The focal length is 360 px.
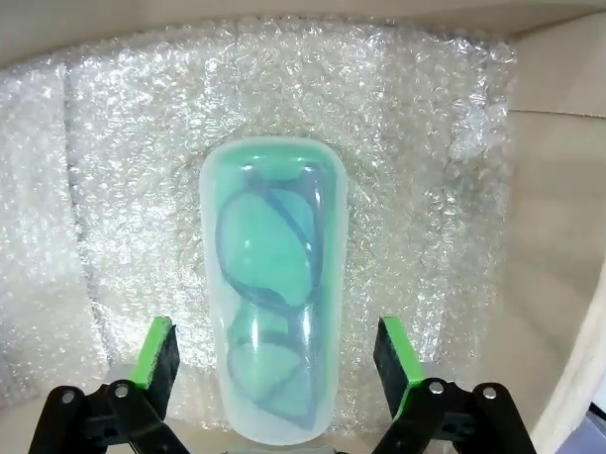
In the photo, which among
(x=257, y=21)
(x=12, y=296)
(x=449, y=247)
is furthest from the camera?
(x=12, y=296)

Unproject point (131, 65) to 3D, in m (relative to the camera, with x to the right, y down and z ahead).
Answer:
(-0.083, -0.078, 0.146)

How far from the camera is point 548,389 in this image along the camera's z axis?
0.11m

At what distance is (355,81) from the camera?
146mm

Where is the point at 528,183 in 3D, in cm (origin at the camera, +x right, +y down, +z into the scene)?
(9.2, -1.8, 12.4)

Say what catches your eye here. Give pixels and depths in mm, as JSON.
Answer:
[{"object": "bubble wrap", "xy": [137, 135], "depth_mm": 157}]

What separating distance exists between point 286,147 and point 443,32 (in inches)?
3.40

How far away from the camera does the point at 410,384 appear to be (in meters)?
0.10

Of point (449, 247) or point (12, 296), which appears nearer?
point (449, 247)

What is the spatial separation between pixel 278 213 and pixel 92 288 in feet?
0.41

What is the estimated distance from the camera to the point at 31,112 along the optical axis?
15.1 cm

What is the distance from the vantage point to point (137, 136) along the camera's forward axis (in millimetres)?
157

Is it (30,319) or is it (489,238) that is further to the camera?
(30,319)

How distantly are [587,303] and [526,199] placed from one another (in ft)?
0.17

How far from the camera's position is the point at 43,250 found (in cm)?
17.6

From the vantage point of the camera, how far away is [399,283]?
0.563 ft

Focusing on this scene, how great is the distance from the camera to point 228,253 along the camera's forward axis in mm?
153
